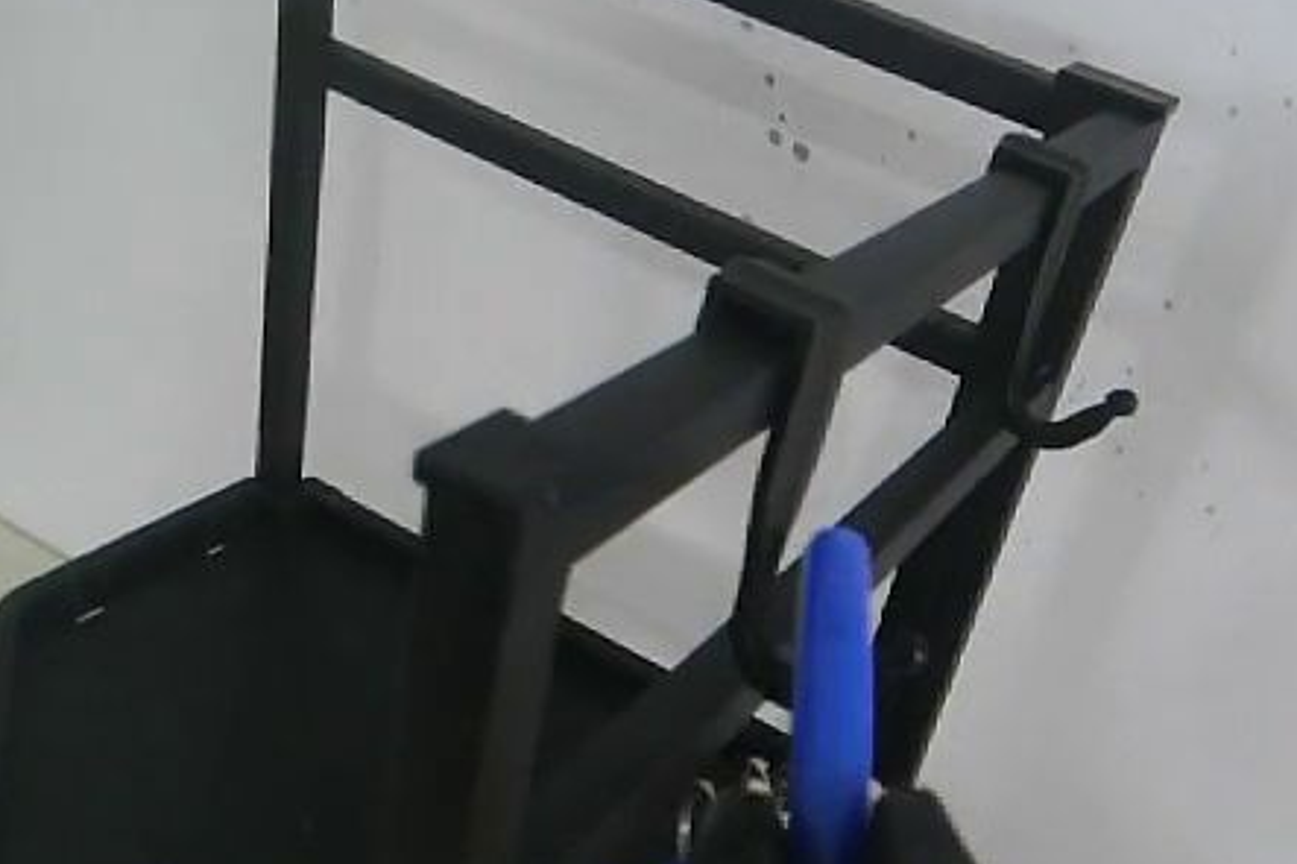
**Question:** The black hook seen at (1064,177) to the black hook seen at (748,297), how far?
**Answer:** 0.095 metres

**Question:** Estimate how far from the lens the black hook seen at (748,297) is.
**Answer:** 0.161 metres

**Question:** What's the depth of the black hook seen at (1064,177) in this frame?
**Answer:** 0.237 metres

